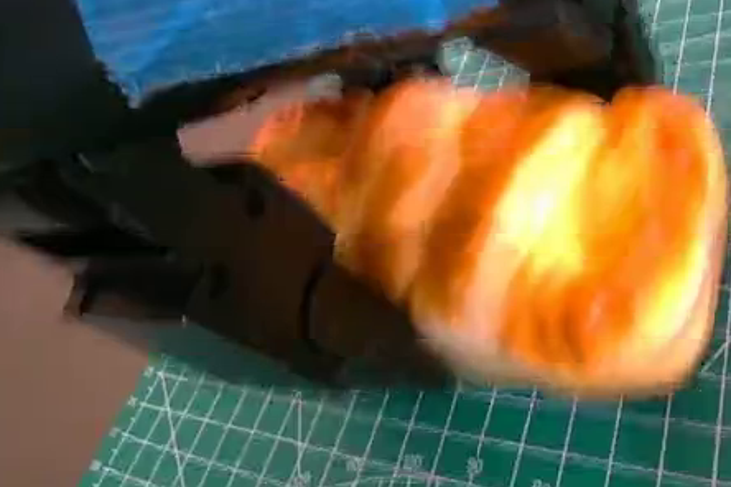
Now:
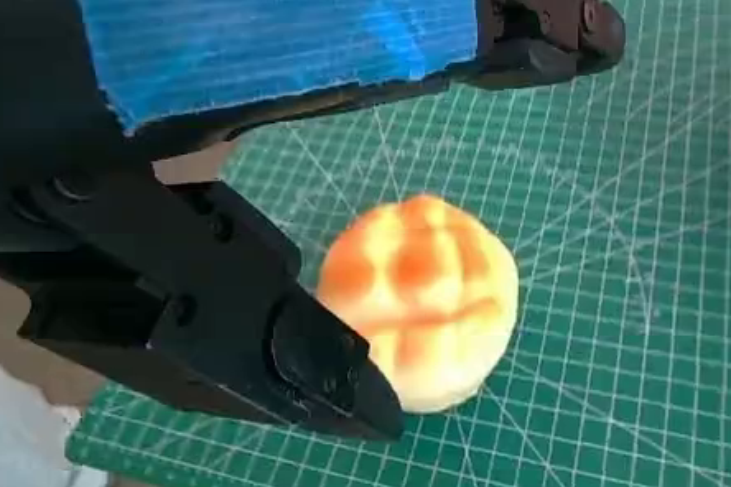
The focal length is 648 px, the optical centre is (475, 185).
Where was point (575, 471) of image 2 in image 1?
out of view
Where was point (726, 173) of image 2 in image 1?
out of view
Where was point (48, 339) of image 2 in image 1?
on the gripper
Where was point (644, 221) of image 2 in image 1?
out of view
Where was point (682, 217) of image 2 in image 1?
out of view
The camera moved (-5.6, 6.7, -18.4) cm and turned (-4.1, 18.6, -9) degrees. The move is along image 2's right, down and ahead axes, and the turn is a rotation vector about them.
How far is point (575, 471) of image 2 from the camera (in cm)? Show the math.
In image 1: out of view, so can't triangulate
Estimated depth ~ 22.3 cm
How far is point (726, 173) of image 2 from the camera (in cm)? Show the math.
In image 1: out of view, so can't triangulate
Estimated depth ~ 28.7 cm
